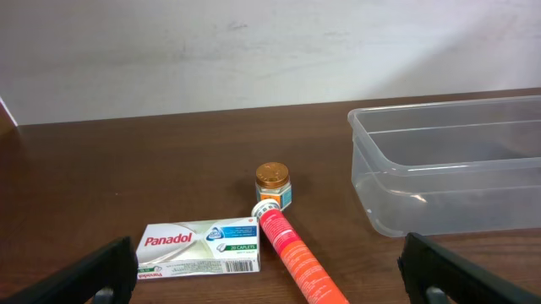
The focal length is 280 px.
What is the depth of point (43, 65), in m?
0.566
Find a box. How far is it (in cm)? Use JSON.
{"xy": [205, 247], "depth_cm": 26.5}
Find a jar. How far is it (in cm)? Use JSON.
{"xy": [273, 185], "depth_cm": 31.6}
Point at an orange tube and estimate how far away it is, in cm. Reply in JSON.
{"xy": [299, 261], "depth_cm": 24.6}
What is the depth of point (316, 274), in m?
0.233
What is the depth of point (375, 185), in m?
0.274
